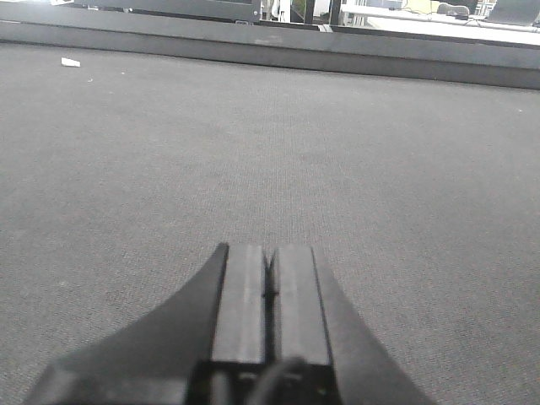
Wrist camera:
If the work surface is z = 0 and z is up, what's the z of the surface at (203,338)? roughly 13.9 centimeters
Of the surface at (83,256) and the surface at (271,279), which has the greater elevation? the surface at (271,279)
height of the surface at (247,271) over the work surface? roughly 13.1 centimeters
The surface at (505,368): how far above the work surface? roughly 0.0 centimeters
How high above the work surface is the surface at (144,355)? roughly 14.2 centimeters
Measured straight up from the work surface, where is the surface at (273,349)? roughly 13.3 centimeters
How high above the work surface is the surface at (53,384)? roughly 14.5 centimeters
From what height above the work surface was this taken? roughly 19.7 centimeters
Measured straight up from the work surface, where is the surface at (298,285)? roughly 13.3 centimeters
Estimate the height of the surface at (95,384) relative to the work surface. roughly 14.5 centimeters
